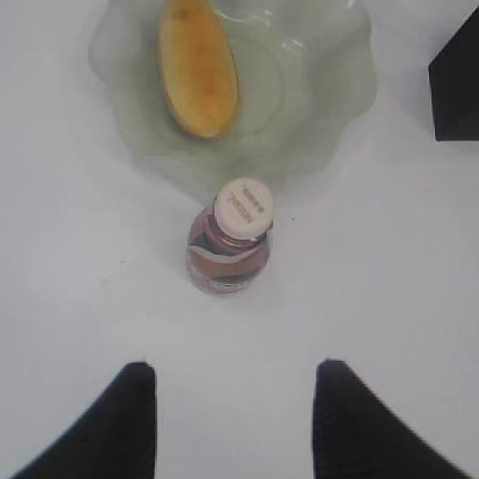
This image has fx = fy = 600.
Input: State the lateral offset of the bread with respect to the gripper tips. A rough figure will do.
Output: 1 inch left.
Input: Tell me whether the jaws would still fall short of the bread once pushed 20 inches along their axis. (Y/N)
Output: N.
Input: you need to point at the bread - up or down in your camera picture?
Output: Up.
